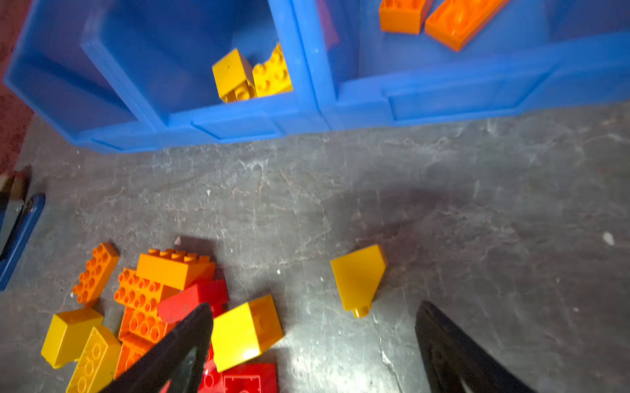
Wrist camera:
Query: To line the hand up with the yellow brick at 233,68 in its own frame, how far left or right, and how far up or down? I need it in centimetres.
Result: Move 7.1 centimetres to the left and 9.0 centimetres up.
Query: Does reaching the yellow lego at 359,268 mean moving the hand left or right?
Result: Going by the photo, right.
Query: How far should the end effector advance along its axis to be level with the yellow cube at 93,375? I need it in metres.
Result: Close to 0.055 metres.
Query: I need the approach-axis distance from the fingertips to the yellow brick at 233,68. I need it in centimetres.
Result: Roughly 17.4 centimetres.
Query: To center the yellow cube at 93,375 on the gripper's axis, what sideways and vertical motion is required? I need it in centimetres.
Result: The sideways and vertical offset from the gripper's axis to the yellow cube at 93,375 is 20.8 centimetres to the left and 15.6 centimetres down.
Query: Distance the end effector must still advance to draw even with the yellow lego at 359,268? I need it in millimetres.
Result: 38 millimetres ahead.
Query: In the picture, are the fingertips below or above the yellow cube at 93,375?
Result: In the picture, the fingertips are above the yellow cube at 93,375.
